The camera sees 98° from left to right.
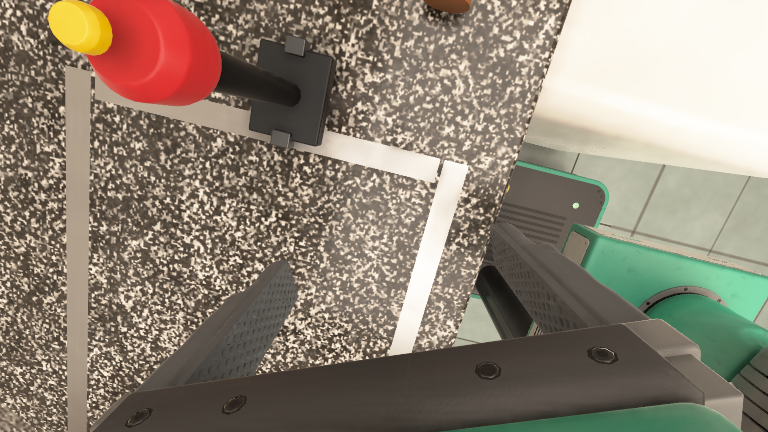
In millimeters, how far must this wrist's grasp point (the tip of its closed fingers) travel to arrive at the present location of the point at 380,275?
324

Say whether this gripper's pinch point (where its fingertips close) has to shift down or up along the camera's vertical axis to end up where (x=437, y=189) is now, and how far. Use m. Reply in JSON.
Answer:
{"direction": "up", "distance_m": 0.063}

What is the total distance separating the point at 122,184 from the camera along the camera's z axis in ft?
1.57

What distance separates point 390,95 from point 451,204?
169 mm

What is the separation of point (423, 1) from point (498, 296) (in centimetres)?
81.6

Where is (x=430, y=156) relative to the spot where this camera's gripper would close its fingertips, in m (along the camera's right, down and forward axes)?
(0.060, -0.107, 0.270)

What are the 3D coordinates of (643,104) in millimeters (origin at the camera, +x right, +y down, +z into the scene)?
(375, -161, 482)

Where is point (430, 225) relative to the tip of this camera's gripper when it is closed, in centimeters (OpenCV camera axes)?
(6.3, -1.2, 29.5)

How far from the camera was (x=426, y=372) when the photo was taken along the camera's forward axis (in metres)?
0.07

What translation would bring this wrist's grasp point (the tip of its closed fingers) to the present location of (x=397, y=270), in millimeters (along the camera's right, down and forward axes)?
(17, 56, 314)

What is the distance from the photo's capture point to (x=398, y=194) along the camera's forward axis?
0.47 m

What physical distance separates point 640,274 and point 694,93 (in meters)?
0.27

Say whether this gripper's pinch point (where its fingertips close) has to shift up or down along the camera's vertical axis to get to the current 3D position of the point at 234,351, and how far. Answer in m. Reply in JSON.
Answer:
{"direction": "down", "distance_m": 0.023}

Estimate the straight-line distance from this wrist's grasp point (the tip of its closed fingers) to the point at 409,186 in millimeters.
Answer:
291

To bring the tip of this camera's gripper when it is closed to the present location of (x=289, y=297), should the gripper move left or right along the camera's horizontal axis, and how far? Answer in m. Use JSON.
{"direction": "left", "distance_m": 0.054}

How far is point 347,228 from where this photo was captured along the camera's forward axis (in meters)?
0.48

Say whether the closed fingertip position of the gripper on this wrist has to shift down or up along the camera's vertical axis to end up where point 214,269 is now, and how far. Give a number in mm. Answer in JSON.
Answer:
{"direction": "down", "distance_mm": 56}

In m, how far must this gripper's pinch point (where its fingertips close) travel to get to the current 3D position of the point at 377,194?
0.29

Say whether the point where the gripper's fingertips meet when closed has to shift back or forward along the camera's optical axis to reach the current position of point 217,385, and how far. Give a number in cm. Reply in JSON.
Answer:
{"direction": "back", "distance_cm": 11.0}

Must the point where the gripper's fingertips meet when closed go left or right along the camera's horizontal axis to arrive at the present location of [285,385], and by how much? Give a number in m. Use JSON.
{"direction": "left", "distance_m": 0.024}
